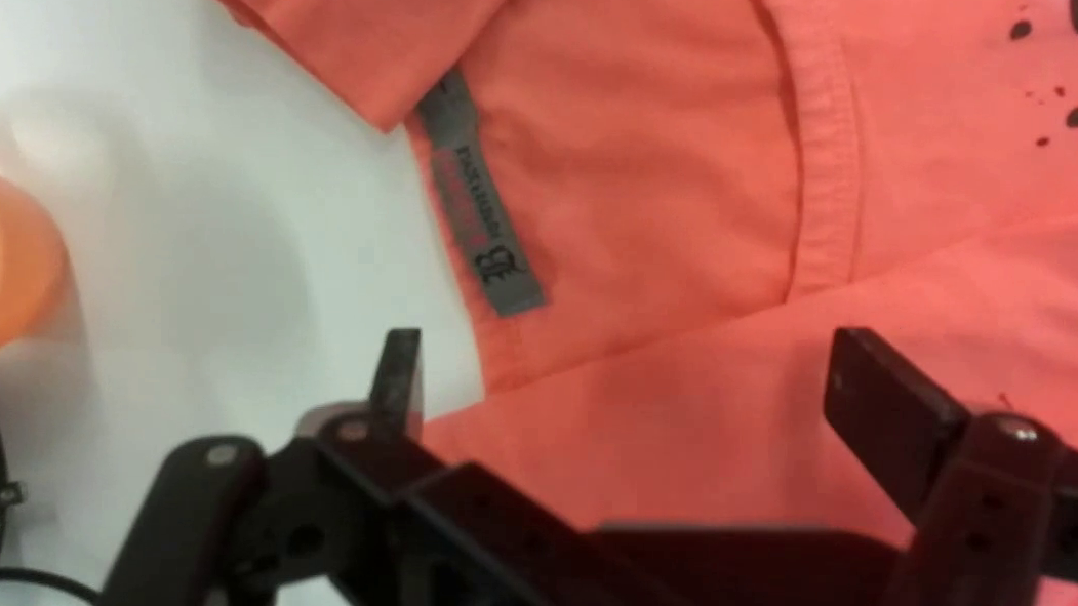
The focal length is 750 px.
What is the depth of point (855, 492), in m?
0.18
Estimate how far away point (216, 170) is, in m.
0.20
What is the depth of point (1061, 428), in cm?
17.0
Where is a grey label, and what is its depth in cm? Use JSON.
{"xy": [466, 187], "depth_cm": 17.7}
